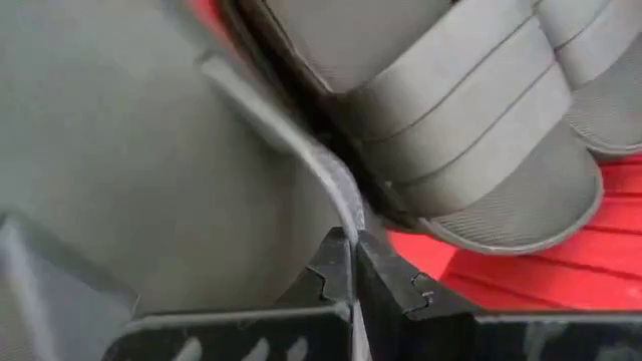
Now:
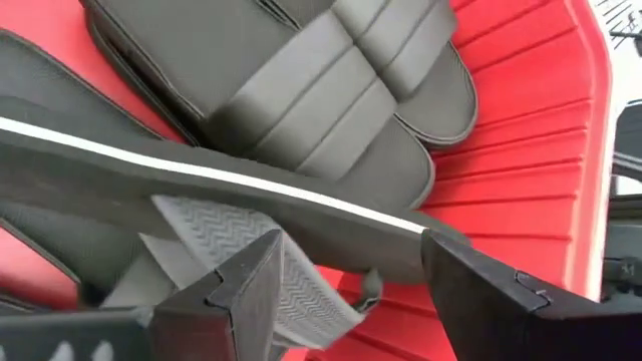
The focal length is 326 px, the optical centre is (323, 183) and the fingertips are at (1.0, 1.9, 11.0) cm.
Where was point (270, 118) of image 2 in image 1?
[418, 107]
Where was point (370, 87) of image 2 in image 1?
[544, 76]
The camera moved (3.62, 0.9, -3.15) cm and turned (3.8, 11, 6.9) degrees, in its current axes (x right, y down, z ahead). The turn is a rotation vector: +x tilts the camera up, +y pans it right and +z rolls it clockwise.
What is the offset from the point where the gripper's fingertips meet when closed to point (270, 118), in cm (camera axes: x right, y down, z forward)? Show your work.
In image 1: (418, 107)
Lens distortion: small
Without the rotation = (418, 107) rotated by (-3.8, -11, -6.9) degrees = (344, 125)
Parallax in x = 344 - 270 = 74 px
Pixels from centre = 344 - 323 = 21 px
Depth = (focal length · move right - pixels from centre · move ahead) / parallax = (326 · 3.62 - 21 · (-3.15)) / 74 = (1180.12 - (-66.15)) / 74 = 1246.27 / 74 = 16.8 cm
Right of the camera = (x - centre x) · depth / focal length = (270 - 323) · 16.8 / 326 = -2.7 cm
Down from the camera = (y - centre y) · depth / focal length = (118 - 183) · 16.8 / 326 = -3.3 cm
Offset = (right, down, depth) - fingertips = (-2.7, -3.3, 16.8) - (1.0, 1.9, 11.0) = (-3.7, -5.2, 5.8) cm
Is that point where the fingertips would close? no
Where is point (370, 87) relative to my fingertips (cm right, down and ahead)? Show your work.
In image 1: (544, 76)
Lens distortion: small
Without the rotation = (544, 76) rotated by (-3.8, -11, -6.9) degrees = (448, 89)
Parallax in x = 448 - 370 = 78 px
Pixels from centre = 448 - 323 = 125 px
Depth = (focal length · move right - pixels from centre · move ahead) / parallax = (326 · 3.62 - 125 · (-3.15)) / 78 = (1180.12 - (-393.75)) / 78 = 1573.87 / 78 = 20.2 cm
Right of the camera = (x - centre x) · depth / focal length = (370 - 323) · 20.2 / 326 = 2.9 cm
Down from the camera = (y - centre y) · depth / focal length = (87 - 183) · 20.2 / 326 = -5.9 cm
Offset = (right, down, depth) - fingertips = (2.9, -5.9, 20.2) - (1.0, 1.9, 11.0) = (1.9, -7.8, 9.2) cm
Is that point where the fingertips would close? no
